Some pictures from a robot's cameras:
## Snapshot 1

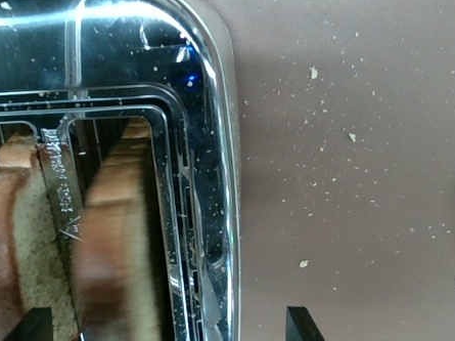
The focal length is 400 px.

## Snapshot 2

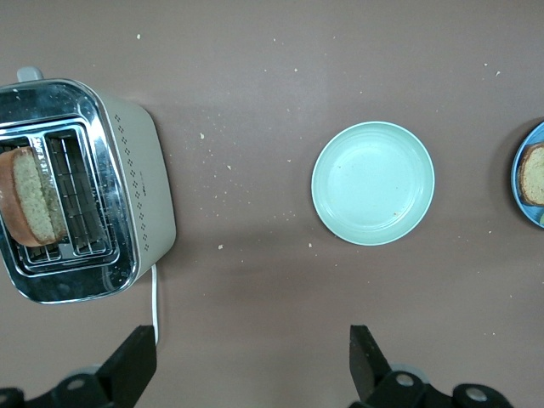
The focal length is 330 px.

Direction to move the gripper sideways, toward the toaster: left.
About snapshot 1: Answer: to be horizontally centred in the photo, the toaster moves right.
